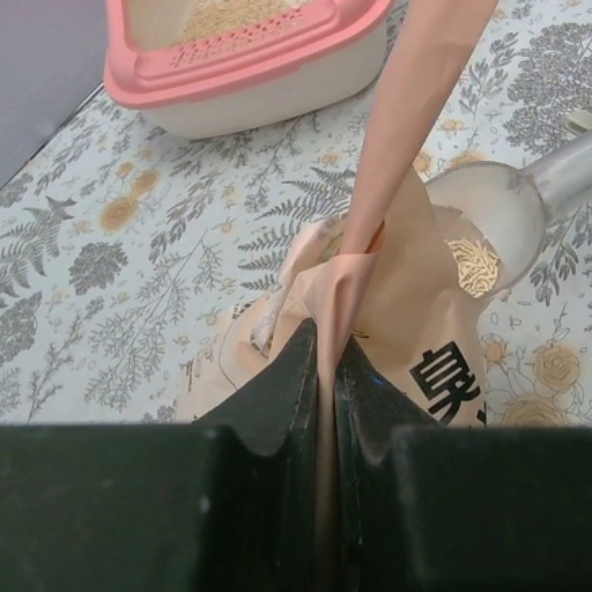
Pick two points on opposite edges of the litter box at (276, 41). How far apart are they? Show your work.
True span: about 24.8 cm
Endpoints: (108, 41), (385, 41)
Apparent span = 385 - 108 = 277 px
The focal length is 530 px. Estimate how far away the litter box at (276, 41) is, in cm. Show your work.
Depth = focal length * true span / apparent span = 530 * 24.8 / 277 = 47.5 cm
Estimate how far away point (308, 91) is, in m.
0.464
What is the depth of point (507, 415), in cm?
31.8
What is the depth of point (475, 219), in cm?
22.7
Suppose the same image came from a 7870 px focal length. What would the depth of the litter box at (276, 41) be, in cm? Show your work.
Depth = focal length * true span / apparent span = 7870 * 24.8 / 277 = 704.6 cm
